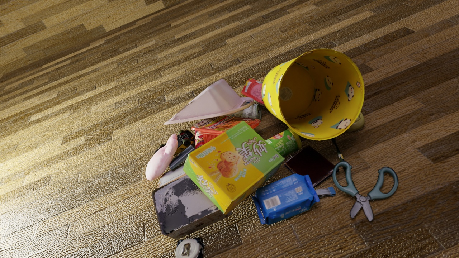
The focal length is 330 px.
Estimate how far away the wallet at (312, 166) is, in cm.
89.6
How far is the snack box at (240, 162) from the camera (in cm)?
82.7
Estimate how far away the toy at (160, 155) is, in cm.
103.6
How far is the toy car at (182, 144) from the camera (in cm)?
113.6
